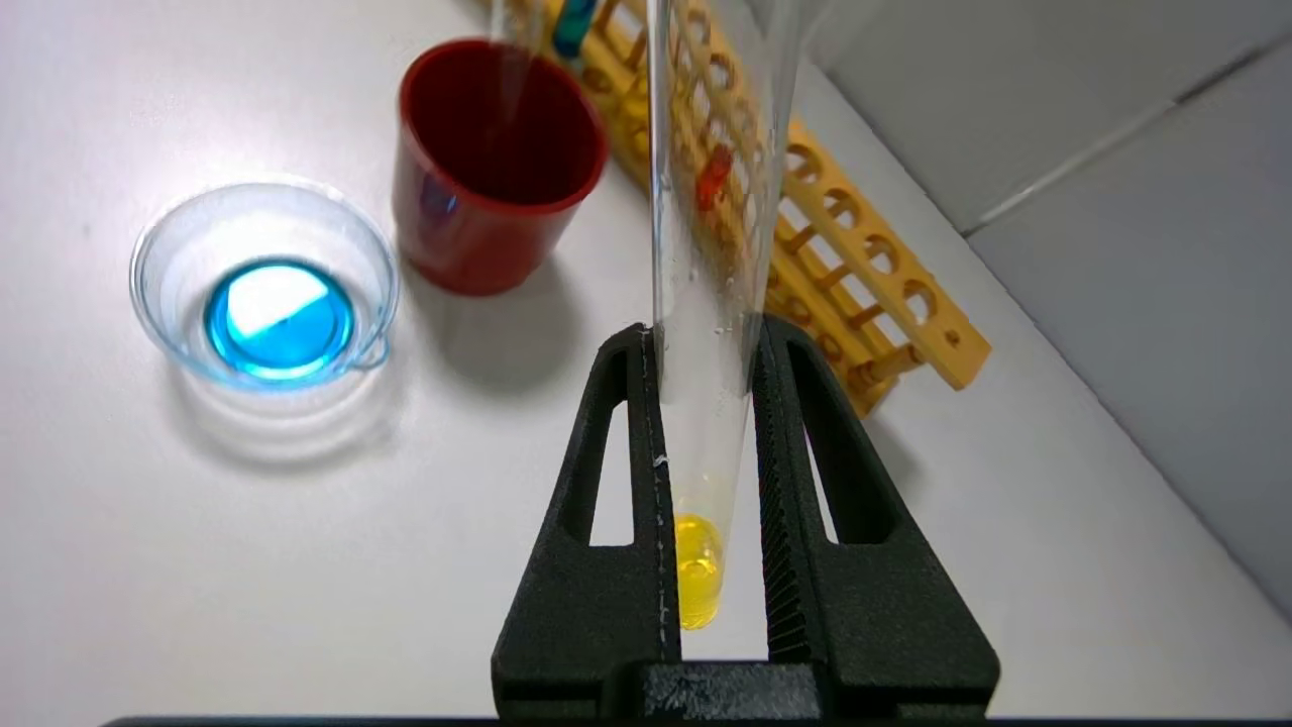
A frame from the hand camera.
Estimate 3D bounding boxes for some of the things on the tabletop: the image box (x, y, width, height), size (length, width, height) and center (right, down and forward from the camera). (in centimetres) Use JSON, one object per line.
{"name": "clear glass cup", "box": [130, 178, 269, 215], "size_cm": [8.7, 8.3, 3.2], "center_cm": [-15.0, -3.1, 27.1]}
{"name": "red plastic cup", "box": [394, 39, 213, 257], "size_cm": [7.9, 7.7, 8.9], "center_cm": [-7.1, -7.6, 29.3]}

